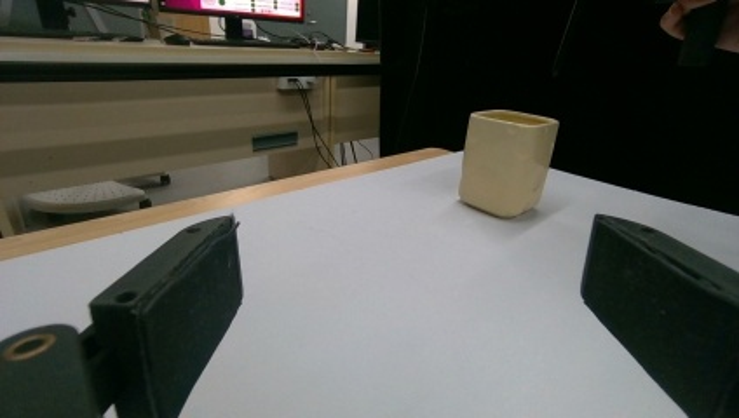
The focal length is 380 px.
farther target (point (441, 392), point (255, 241))	point (255, 241)
farther target (point (440, 140), point (75, 89))	point (440, 140)
farther target (point (391, 173), point (678, 194))	point (678, 194)
point (37, 65) distance from viewpoint (centimetres)	80.8
Euclidean point (441, 392)–point (391, 173) (centimetres)	38.5
distance between point (37, 65) and point (75, 89) (centimetres)	33.3
point (678, 194) distance from point (440, 140) (centimetres)	80.1
